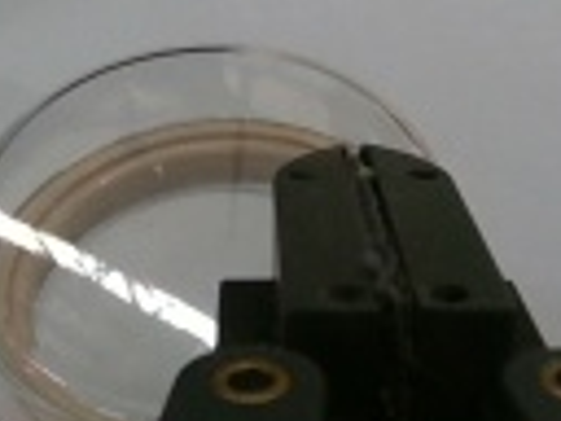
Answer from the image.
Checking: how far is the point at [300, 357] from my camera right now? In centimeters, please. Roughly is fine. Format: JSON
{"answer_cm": 8}

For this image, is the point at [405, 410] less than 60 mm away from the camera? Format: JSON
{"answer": false}

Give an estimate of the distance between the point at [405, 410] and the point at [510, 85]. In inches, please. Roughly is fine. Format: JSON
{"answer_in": 11}

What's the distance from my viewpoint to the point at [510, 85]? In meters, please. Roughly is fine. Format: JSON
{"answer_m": 0.34}

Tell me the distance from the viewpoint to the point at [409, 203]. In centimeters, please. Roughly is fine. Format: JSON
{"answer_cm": 10}

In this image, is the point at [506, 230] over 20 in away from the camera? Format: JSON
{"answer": false}

